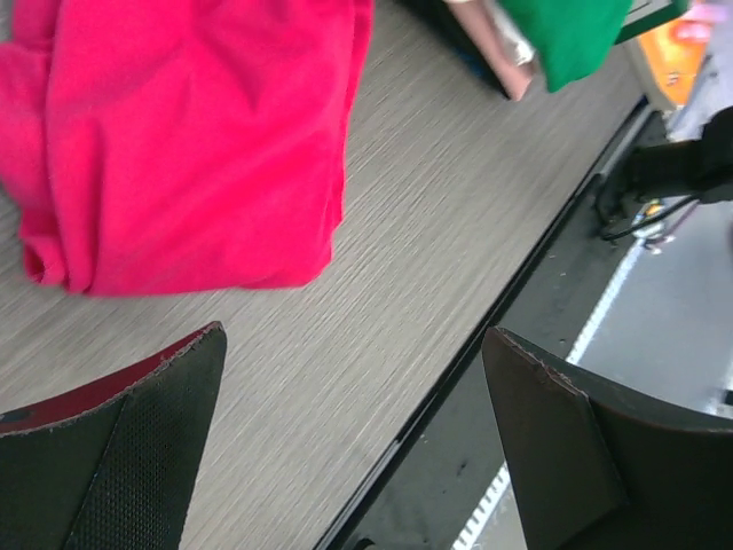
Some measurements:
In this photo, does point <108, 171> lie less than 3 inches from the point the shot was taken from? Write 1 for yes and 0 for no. 0
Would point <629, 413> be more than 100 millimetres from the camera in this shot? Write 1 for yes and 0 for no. 0
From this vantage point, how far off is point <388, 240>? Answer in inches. Approx. 13.6 inches
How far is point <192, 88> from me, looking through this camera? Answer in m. Approx. 0.219 metres
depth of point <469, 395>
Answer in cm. Approx. 39.9 centimetres
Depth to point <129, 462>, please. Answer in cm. Approx. 8.6 centimetres
